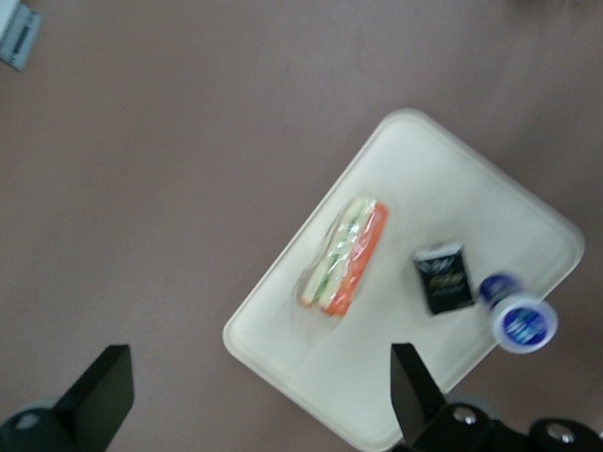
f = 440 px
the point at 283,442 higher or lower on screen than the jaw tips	lower
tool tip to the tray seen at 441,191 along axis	34.5 cm
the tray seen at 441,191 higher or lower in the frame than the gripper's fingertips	higher
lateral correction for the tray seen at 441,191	right
